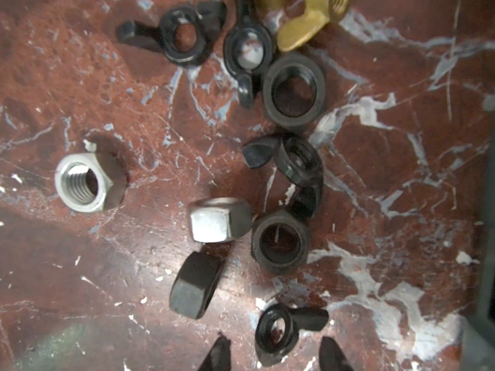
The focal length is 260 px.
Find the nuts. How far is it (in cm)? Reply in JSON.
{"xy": [216, 221], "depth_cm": 9.4}
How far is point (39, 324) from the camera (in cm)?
13.8
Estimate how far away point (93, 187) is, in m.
0.119
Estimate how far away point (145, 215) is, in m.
0.120
